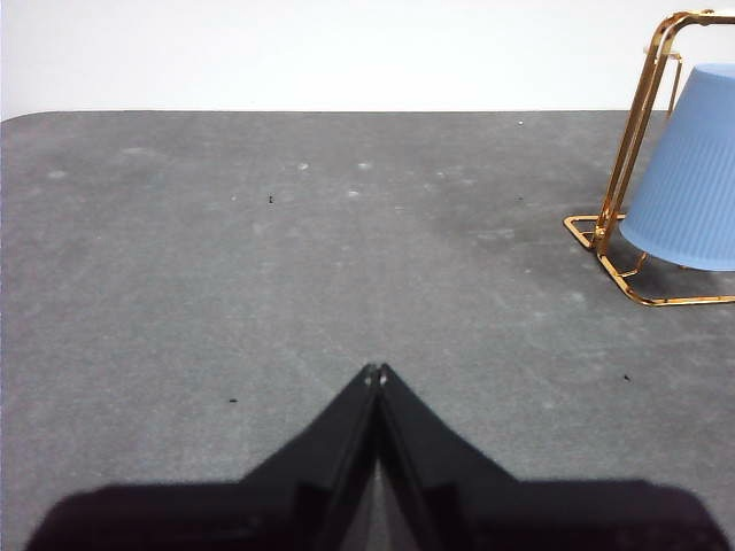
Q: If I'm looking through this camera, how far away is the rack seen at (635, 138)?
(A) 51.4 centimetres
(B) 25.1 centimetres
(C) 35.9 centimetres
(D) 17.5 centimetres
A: C
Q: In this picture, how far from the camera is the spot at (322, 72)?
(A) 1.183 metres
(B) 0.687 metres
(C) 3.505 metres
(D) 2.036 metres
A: B
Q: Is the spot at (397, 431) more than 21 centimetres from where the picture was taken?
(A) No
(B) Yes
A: A
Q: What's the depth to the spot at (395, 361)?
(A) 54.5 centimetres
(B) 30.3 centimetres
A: B
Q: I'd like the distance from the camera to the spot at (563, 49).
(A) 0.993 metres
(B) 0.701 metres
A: B
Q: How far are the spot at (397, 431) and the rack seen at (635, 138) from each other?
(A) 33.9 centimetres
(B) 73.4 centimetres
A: A
